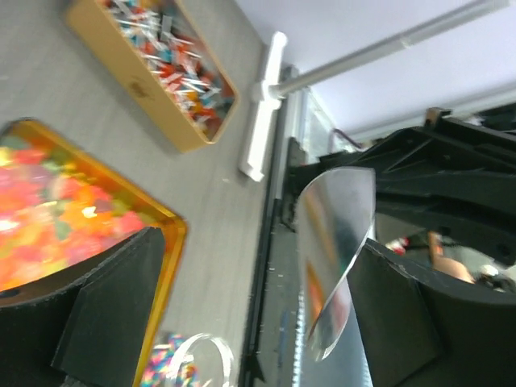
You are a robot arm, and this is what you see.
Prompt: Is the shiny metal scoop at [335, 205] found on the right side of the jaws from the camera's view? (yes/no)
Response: yes

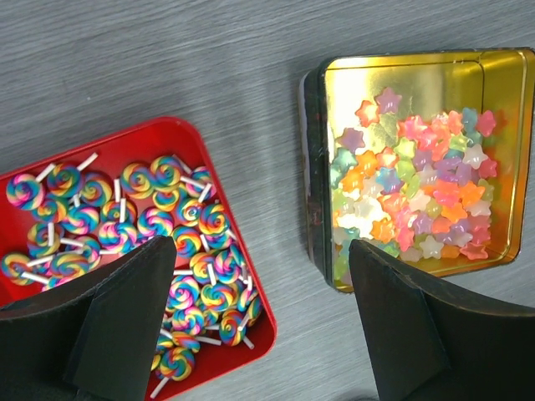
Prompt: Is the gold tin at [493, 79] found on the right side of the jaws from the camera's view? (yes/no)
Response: yes

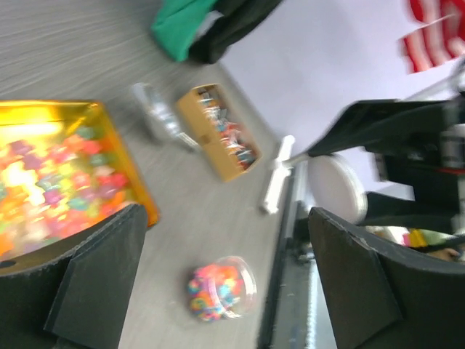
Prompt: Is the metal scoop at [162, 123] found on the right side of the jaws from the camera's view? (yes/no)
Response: no

